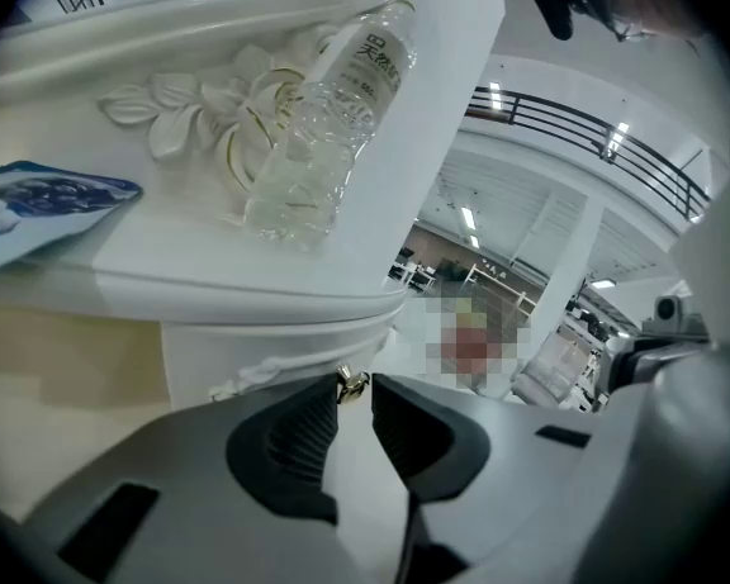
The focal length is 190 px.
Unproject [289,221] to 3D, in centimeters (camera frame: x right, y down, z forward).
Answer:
(-5.0, -4.7, 11.7)

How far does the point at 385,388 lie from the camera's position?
8.5 cm

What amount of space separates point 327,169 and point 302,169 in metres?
0.016

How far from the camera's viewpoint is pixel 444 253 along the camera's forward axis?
445.0cm

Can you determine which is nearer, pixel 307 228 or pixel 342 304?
pixel 342 304

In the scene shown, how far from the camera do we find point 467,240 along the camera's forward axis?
4.097 m

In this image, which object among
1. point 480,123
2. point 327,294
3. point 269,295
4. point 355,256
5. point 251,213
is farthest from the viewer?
point 480,123

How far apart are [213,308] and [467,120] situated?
308.9 centimetres

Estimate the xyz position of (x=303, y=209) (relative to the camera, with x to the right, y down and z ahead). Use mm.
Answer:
(-40, -55, 116)

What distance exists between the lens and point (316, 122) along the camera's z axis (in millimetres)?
87

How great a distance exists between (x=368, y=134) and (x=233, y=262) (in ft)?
0.389

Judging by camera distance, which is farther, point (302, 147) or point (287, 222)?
point (287, 222)

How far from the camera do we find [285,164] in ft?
0.319

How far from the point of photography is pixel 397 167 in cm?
30.1

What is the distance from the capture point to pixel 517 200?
2.383 metres

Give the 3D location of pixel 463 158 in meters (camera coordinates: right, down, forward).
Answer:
(1.383, -1.818, 2.164)

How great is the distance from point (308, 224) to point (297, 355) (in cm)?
8.6

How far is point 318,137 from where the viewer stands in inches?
3.66

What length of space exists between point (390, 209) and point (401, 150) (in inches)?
4.49

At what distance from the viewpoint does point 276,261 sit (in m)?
0.087

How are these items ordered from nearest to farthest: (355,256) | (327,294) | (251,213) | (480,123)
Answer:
(327,294) < (251,213) < (355,256) < (480,123)

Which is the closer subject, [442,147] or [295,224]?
[295,224]

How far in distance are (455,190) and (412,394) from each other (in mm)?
4115
